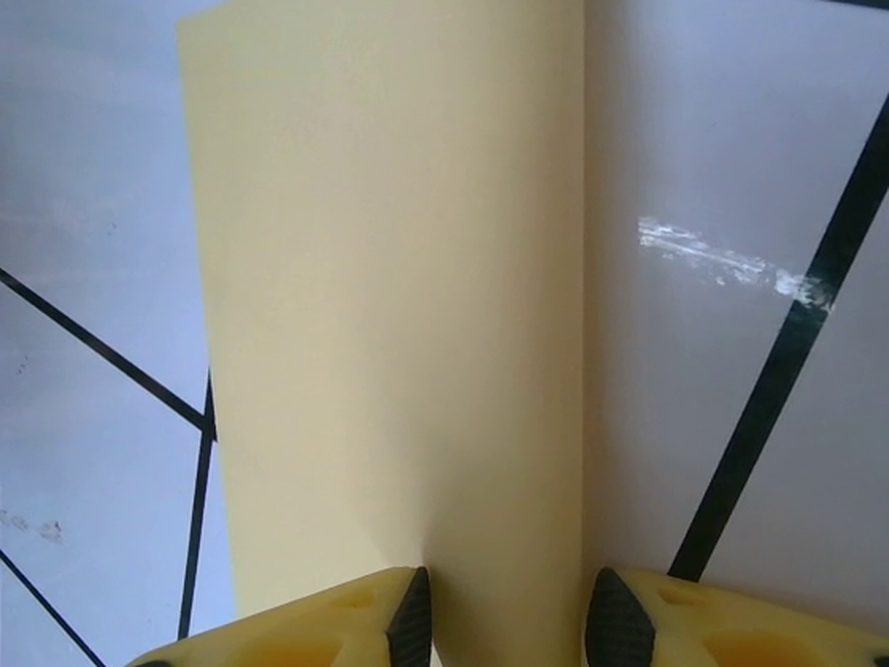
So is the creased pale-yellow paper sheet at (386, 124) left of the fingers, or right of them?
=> Left!
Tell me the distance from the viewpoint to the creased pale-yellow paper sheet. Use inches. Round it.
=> The camera is 4 in from the creased pale-yellow paper sheet.
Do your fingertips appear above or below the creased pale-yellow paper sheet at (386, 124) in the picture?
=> The fingertips appear below the creased pale-yellow paper sheet at (386, 124) in the picture.
